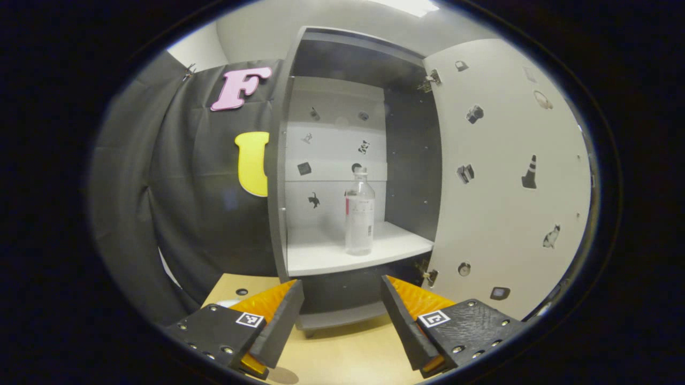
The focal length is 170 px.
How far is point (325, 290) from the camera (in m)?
0.467
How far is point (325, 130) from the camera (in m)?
0.548
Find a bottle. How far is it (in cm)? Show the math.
Location: (360, 195)
Endpoints: (345, 211), (373, 211)
Span in pixels = 373 - 345 = 28 px
Real span ≈ 5.9 cm
Distance from the camera = focal length * real span / span in pixels = 170 * 5.9 / 28 = 35.8 cm
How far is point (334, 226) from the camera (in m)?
0.575
